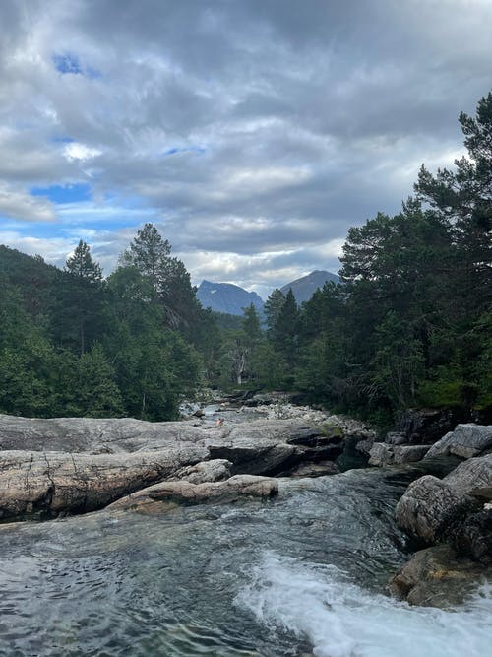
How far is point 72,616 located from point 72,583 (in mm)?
1599

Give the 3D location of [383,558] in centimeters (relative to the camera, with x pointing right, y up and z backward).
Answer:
(372, -621, -1187)

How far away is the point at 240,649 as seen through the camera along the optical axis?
786cm

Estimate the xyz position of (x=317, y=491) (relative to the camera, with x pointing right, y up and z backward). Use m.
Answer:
(3.00, -6.83, -18.44)

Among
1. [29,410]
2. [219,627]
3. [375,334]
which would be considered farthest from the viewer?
[375,334]

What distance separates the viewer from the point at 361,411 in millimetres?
42906

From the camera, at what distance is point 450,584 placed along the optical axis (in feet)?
30.5

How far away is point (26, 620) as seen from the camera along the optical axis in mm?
8844

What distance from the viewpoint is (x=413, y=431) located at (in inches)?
1160

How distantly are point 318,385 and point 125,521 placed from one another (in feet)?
136

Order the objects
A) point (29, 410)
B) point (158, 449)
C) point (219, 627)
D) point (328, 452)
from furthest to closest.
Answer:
point (29, 410) → point (328, 452) → point (158, 449) → point (219, 627)

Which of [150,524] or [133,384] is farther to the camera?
[133,384]

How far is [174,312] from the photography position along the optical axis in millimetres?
77312

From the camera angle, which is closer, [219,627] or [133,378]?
[219,627]

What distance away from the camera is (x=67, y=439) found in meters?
21.7

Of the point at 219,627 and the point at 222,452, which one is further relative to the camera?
the point at 222,452

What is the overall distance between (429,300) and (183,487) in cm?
2670

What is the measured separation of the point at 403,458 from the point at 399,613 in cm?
1729

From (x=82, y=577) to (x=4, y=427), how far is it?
12964 millimetres

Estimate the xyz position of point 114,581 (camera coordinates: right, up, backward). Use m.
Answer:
(-3.17, -6.11, -10.59)

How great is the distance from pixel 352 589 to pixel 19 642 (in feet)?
22.5

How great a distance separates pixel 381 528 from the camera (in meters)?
14.1

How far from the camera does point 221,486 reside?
57.7 ft
